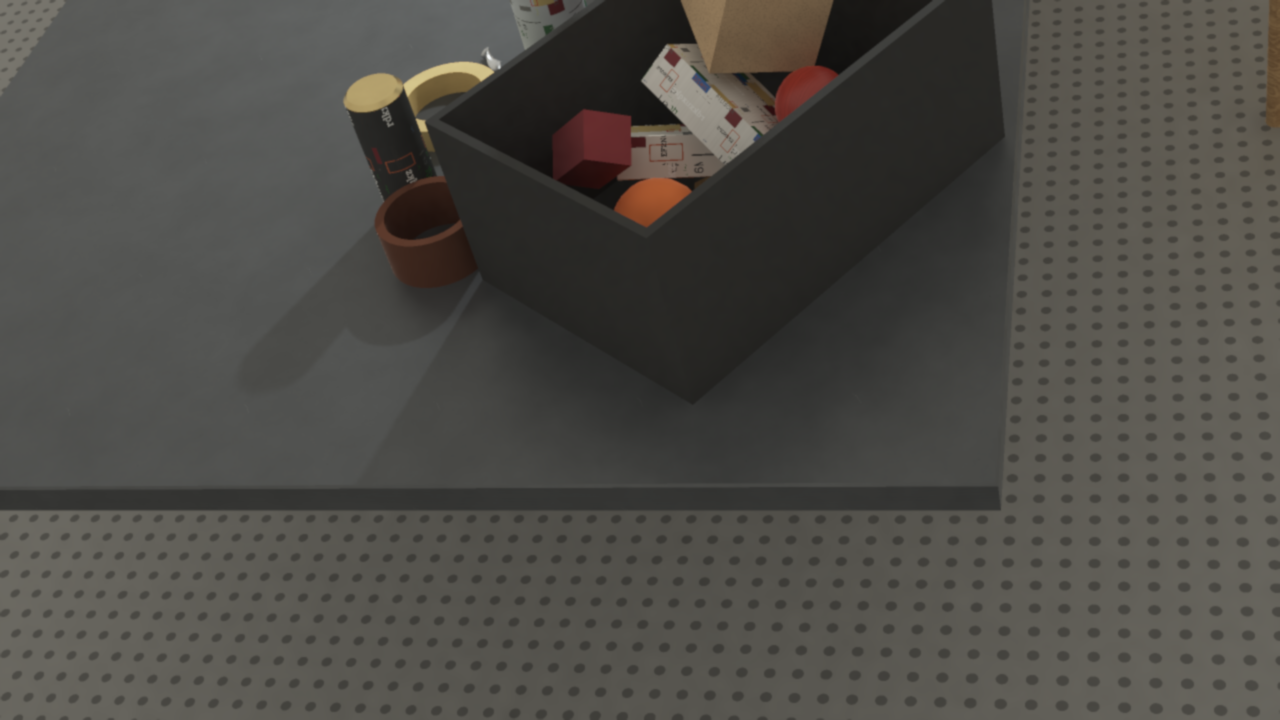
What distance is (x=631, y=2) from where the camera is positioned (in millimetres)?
1520

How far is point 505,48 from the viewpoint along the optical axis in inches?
70.61

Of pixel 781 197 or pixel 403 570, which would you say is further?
pixel 403 570

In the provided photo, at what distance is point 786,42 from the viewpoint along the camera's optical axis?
4.715 feet

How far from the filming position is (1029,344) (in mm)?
2285

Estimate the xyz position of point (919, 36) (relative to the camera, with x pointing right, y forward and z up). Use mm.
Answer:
(215, 1389, 249)

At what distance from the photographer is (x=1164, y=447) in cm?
211.9

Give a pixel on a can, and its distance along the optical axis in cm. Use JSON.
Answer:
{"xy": [388, 132], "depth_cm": 154.5}

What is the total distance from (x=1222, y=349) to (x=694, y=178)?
931 millimetres

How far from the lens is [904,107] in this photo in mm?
1413

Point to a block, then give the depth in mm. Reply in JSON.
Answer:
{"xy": [592, 149], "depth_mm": 1440}

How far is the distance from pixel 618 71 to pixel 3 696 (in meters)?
1.23

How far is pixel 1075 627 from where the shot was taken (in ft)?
6.45

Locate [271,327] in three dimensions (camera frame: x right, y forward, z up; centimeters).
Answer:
(-31.8, 155.8, 2.8)

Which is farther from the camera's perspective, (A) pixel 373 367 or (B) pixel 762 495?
(A) pixel 373 367

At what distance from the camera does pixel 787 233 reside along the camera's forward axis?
4.512 feet

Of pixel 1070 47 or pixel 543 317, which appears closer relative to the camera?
pixel 543 317

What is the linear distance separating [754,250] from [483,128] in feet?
0.85

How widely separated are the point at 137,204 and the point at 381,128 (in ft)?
1.09
